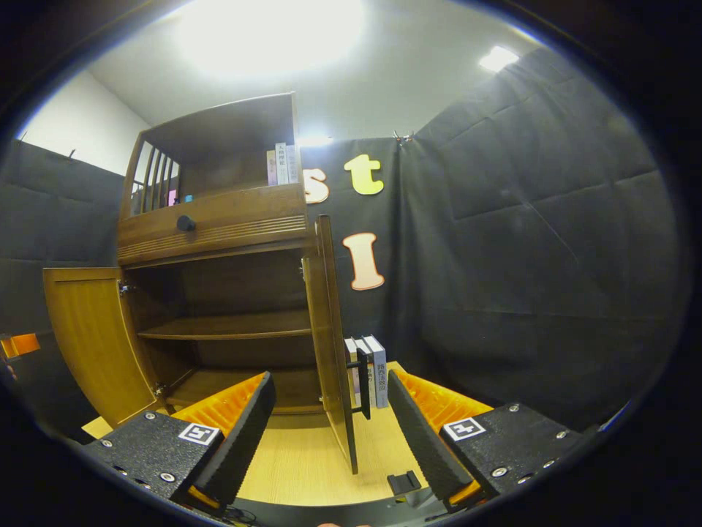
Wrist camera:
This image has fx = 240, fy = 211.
depth to the spot at pixel x=374, y=331 (inches)	45.7
depth to the spot at pixel x=346, y=153 (inches)	50.9
depth to the spot at pixel x=349, y=214 (inches)	47.8
depth to the spot at pixel x=466, y=284 (inches)	31.2
